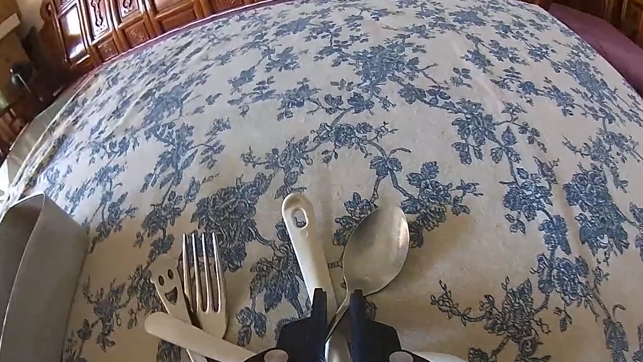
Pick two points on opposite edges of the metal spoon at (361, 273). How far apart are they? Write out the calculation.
True size ≈ 2.3 cm
Opposite edges: (343, 269), (391, 281)
Size in the image = √((391 - 343)² + (281 - 269)²) = 49 px
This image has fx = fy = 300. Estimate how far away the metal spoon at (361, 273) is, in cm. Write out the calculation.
Distance from the camera = focal length × true size / size in the image = 300 × 2.3 / 49 = 14.1 cm
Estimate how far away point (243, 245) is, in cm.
15.8
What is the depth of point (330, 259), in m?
0.146
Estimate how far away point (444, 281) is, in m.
0.131
